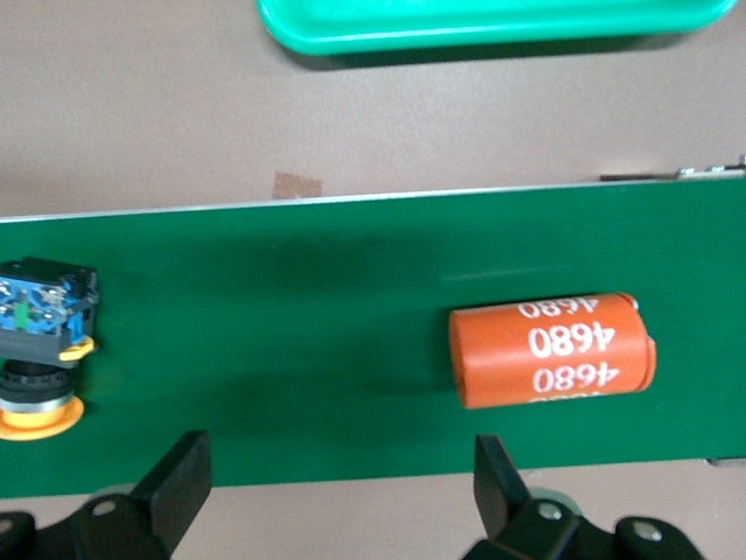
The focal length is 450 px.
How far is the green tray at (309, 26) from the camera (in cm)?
23.5
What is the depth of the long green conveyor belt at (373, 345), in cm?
23.6
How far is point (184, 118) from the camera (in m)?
0.266
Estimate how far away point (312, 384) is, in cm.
22.9
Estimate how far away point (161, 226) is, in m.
0.210
